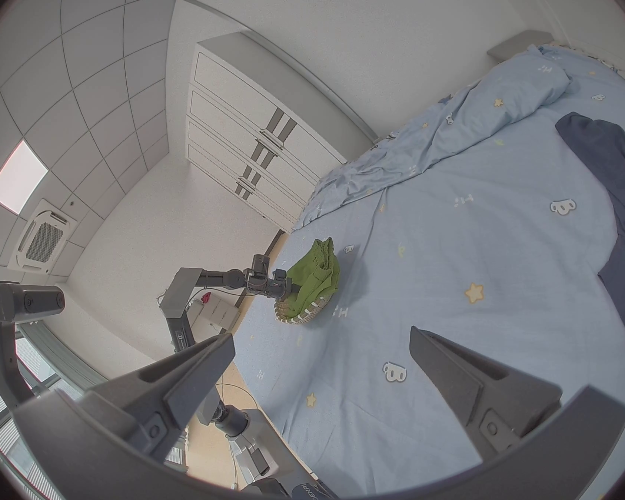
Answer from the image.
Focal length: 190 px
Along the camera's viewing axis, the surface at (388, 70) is 39.8 inches out.
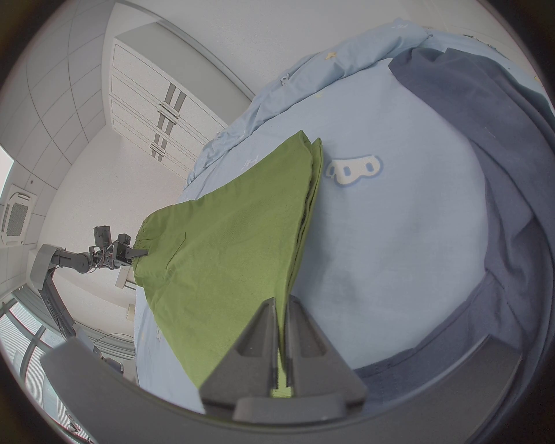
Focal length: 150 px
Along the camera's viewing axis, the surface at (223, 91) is 41.4 inches out.
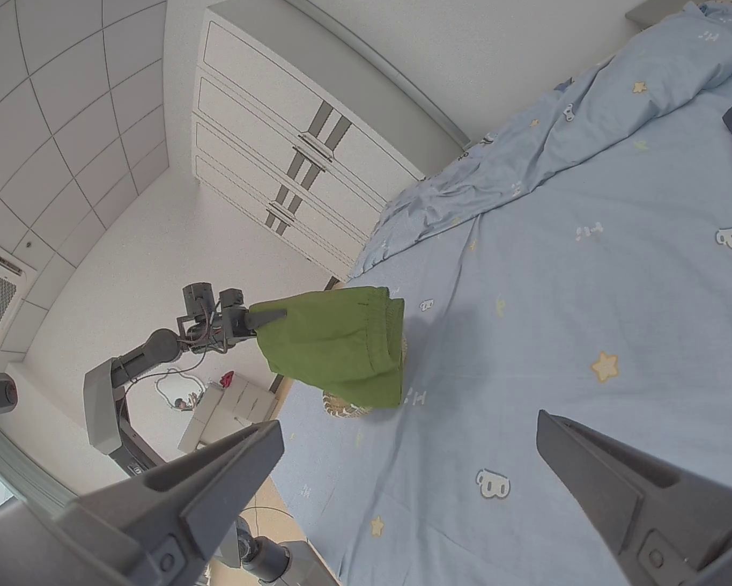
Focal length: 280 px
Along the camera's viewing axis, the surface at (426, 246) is 35.3 inches out.
